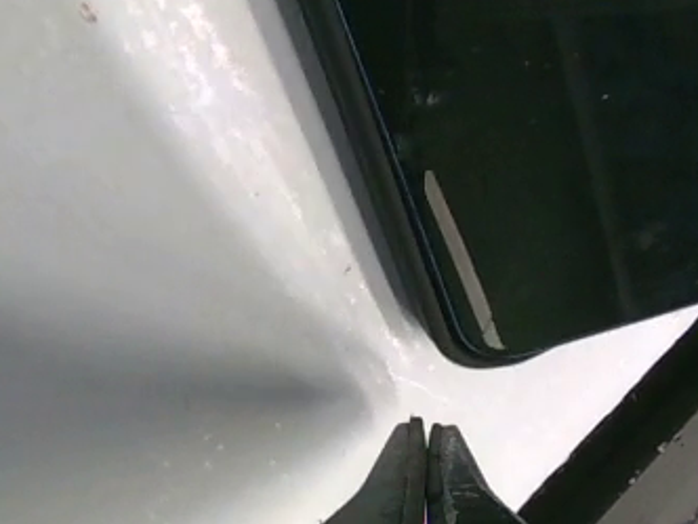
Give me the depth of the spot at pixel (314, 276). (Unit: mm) 134
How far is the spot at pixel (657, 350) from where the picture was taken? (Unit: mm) 221
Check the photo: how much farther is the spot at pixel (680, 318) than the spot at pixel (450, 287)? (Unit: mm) 87
